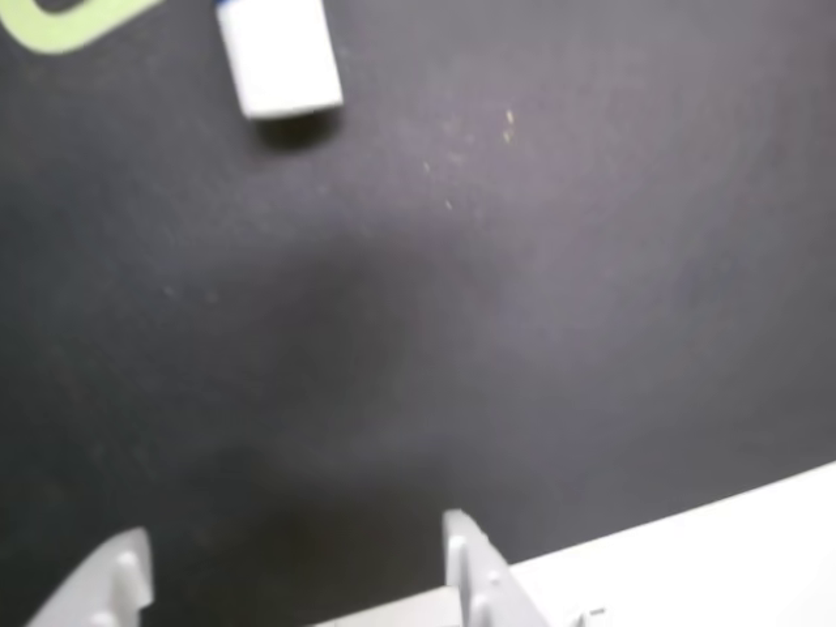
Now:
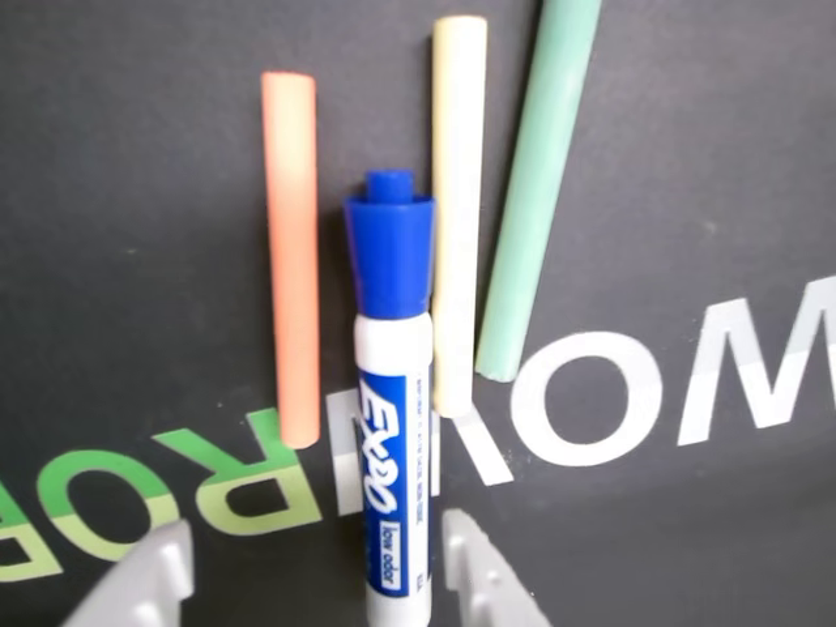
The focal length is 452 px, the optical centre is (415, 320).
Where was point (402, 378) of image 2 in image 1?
out of view
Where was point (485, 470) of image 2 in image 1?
out of view
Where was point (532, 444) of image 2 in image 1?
out of view
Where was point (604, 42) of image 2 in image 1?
out of view
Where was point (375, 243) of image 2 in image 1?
out of view
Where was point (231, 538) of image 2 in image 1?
[47, 59]
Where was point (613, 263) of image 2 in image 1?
out of view
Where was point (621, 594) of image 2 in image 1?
[646, 96]
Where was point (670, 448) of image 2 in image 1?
out of view
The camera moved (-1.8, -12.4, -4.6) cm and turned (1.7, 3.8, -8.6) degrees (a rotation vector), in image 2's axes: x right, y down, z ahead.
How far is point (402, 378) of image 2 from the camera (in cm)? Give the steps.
Same point in image 1: out of view, so can't triangulate
Estimated depth ≈ 9.4 cm
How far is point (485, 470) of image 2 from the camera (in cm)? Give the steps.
Same point in image 1: out of view, so can't triangulate
Estimated depth ≈ 12.5 cm
